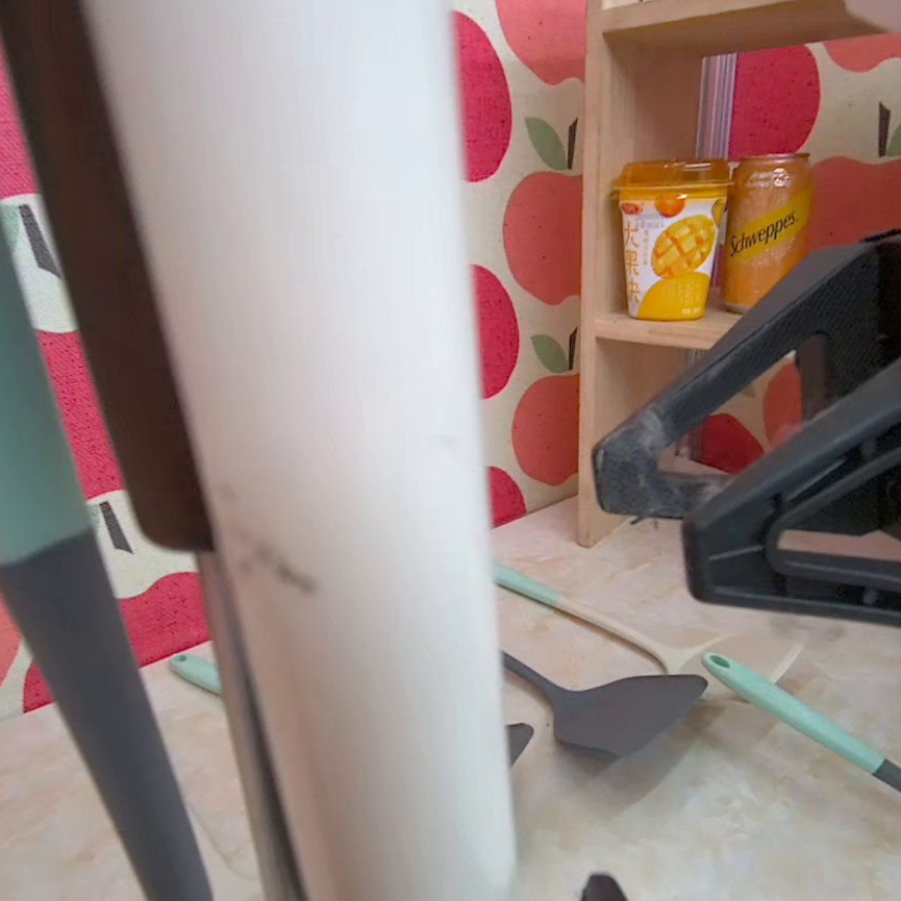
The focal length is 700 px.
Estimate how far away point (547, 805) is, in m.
0.417
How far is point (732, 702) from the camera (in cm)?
48.4
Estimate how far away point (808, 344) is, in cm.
15.2
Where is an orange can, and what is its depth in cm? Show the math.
Pixel: (776, 182)
Edge pixels: (727, 227), (806, 236)
Size in pixels = √((806 - 727)² + (236 - 227)²) = 80 px
Actual size ≈ 6.3 cm
Distance = focal length × actual size / size in pixels = 700 × 6.3 / 80 = 55.1 cm
